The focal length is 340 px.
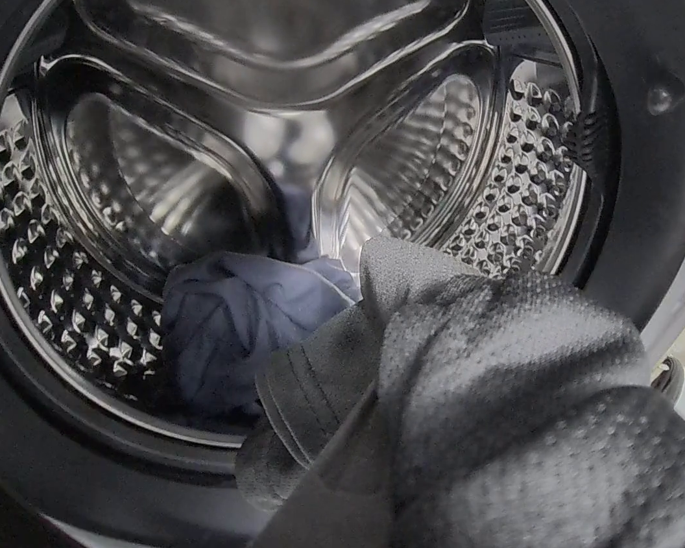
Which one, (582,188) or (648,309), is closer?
(648,309)

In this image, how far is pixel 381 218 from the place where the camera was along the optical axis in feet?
1.416

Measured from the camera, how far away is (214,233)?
1.230 feet

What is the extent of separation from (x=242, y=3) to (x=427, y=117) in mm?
233

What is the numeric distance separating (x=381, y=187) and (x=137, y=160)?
26.9 centimetres

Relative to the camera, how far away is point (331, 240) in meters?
0.398

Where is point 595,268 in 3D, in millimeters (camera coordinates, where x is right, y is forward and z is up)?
(146, 165, -4)

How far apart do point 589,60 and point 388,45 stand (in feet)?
0.778

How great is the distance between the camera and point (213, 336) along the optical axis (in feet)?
0.914

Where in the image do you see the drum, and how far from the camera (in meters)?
[279, 56], 0.258 meters

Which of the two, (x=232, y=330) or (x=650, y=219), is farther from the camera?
(x=232, y=330)

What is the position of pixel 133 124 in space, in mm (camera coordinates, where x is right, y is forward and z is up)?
(-207, 286, 129)

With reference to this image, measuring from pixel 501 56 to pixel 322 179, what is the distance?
0.256 m

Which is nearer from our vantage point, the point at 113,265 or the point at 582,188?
the point at 582,188

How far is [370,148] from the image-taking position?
33.5cm

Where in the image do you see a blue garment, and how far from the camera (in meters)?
[229, 318], 0.279 meters

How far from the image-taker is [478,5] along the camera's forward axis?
264 mm

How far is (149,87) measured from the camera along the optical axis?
0.264 m

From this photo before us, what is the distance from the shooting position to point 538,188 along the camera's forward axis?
31.8 centimetres
